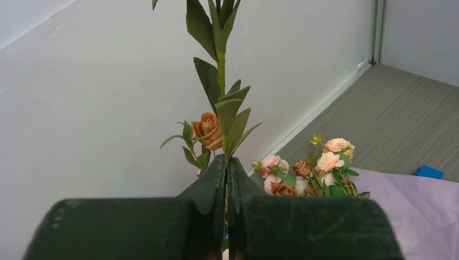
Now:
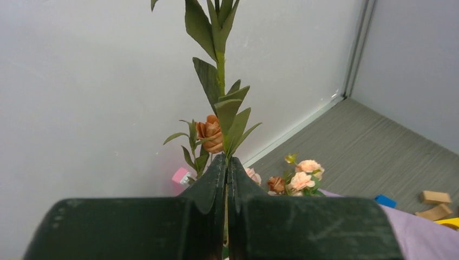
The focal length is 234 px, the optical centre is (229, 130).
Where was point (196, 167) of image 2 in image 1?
[199, 165]
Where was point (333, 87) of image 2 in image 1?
[356, 56]
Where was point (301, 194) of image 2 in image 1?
[331, 175]
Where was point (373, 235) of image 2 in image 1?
on the gripper
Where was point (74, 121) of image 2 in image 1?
[97, 136]
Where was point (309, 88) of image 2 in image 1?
[329, 62]
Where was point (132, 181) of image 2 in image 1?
[162, 182]
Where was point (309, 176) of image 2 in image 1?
[337, 156]
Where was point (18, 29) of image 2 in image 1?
[33, 66]
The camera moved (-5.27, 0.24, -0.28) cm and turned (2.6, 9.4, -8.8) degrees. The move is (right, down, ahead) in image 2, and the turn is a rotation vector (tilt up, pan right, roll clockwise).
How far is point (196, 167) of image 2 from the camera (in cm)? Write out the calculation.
In image 1: (199, 165)
Lens distortion: small
Corrected for the turn = (199, 165) rotated by (-2.6, -9.4, 8.8) degrees = (152, 169)
Shift in x = 152 − 196 = -44 px
Pixels from centre = 152 − 229 = -77 px
Depth = (focal length × move right − pixels from centre × move ahead) ÷ shift = (234 × (-5.27) − (-77) × (-0.28)) ÷ (-44) = (-1233.18 − 21.56) ÷ (-44) = -1254.74 ÷ (-44) = 28.5 cm
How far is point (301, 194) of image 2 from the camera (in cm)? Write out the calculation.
In image 1: (331, 175)
Lens distortion: small
Corrected for the turn = (331, 175) rotated by (-2.6, -9.4, 8.8) degrees = (281, 195)
Shift in x = 281 − 301 = -20 px
Pixels from centre = 281 − 229 = 52 px
Depth = (focal length × move right − pixels from centre × move ahead) ÷ shift = (234 × (-5.27) − 52 × (-0.28)) ÷ (-20) = (-1233.18 − (-14.56)) ÷ (-20) = -1218.62 ÷ (-20) = 60.9 cm
